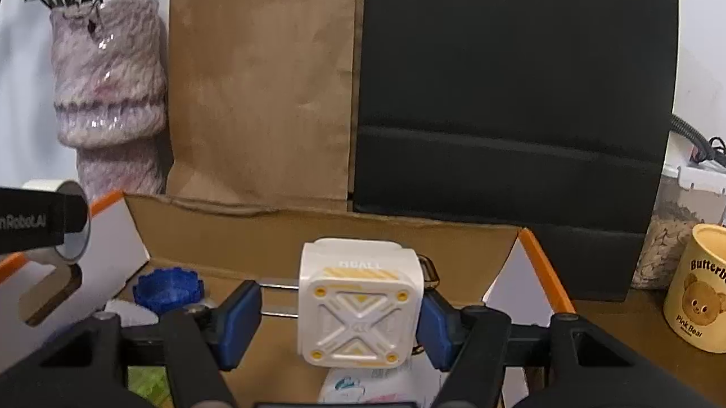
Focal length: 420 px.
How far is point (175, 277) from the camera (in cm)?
29.6
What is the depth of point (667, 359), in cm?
22.4
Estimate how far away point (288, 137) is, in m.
0.37
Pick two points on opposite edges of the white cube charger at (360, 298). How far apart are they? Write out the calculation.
True size ≈ 4.5 cm
Endpoints: (357, 368), (363, 241)
Size in the image = sqrt((363 - 357)^2 + (368 - 241)^2) = 127 px
